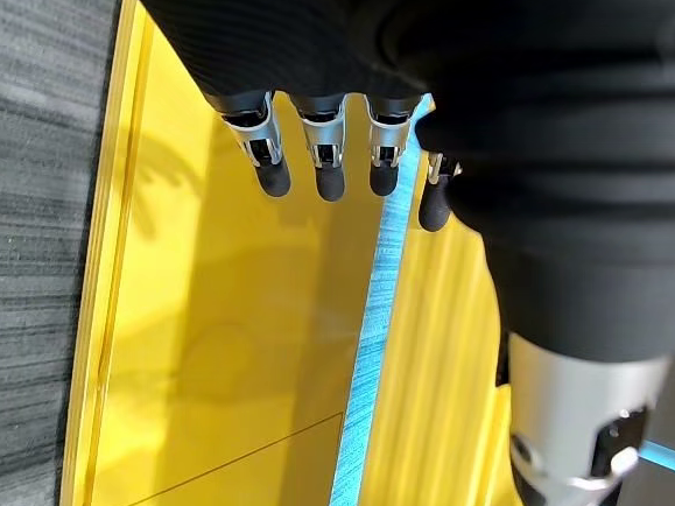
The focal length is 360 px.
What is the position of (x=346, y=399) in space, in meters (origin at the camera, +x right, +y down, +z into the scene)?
(0.022, 0.338, 0.825)

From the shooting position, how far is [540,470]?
7.0cm

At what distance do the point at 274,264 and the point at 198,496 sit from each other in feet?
1.290

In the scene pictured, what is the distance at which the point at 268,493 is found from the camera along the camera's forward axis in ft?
2.299

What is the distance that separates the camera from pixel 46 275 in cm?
50.0

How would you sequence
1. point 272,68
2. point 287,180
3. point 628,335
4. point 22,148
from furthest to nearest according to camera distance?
point 22,148 → point 287,180 → point 272,68 → point 628,335

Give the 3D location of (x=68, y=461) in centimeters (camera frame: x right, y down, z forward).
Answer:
(-37.6, 29.2, 51.0)

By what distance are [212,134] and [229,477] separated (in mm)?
561

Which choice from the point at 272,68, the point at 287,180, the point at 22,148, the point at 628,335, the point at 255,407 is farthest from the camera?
the point at 255,407

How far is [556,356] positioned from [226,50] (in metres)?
0.094

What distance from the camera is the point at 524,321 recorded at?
63mm

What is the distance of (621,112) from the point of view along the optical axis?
1.78 inches

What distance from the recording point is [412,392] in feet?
2.169

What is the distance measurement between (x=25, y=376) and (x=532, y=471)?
635mm

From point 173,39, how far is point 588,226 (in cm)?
9.5

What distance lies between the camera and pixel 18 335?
0.487 metres

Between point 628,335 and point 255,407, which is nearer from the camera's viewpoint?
point 628,335

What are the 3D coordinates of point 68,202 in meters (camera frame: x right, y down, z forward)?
(-0.360, -0.067, 0.509)

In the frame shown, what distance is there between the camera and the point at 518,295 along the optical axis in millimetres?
62

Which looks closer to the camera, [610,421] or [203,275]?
[610,421]

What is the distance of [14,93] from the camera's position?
1.529 ft
